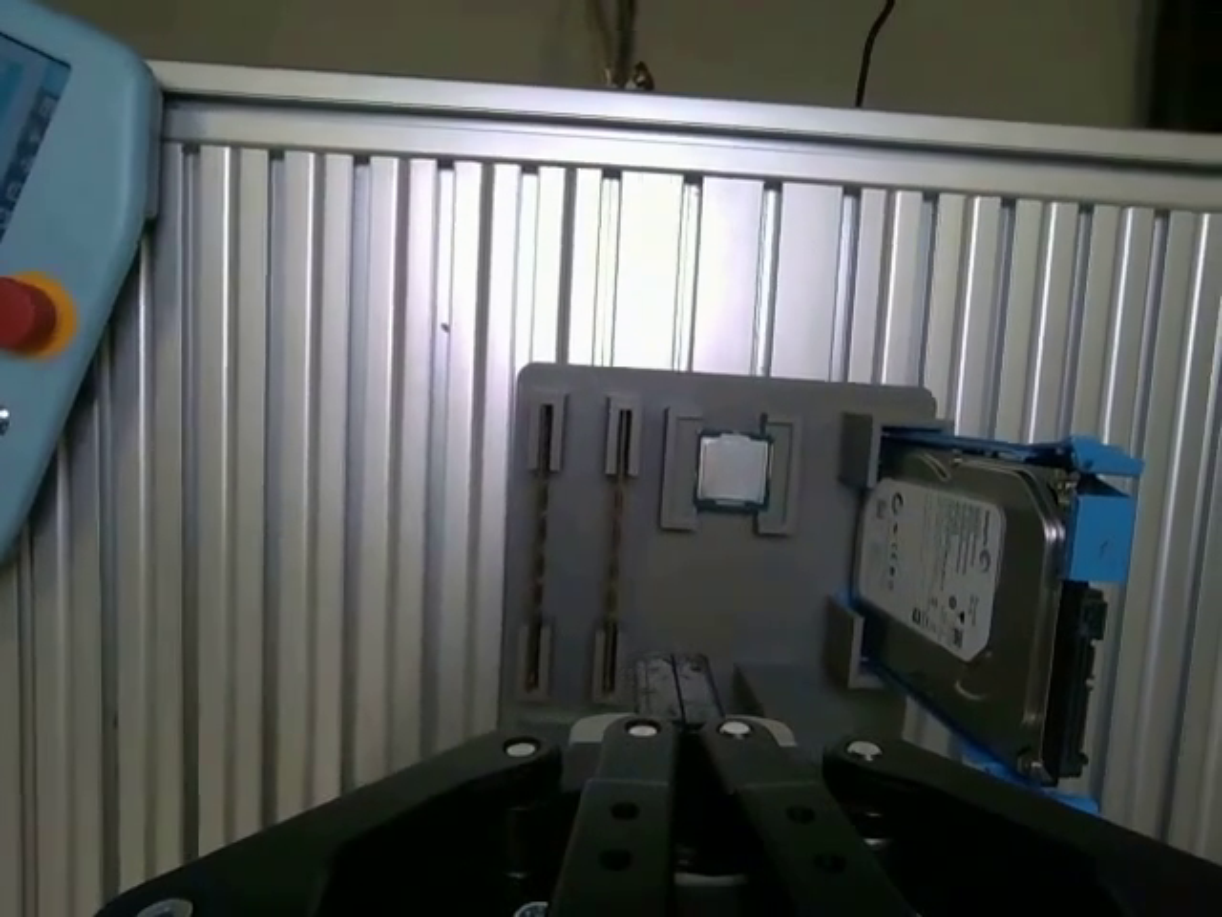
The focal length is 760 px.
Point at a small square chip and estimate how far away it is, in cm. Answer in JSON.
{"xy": [730, 470], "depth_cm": 35.8}
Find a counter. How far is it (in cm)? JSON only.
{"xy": [323, 478], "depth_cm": 37.0}
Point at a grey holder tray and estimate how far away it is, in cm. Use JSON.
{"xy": [802, 661], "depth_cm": 38.0}
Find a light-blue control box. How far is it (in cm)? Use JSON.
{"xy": [60, 228], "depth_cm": 32.3}
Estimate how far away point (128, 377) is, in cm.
36.2
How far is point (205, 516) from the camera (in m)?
0.369
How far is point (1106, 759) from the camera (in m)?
0.401
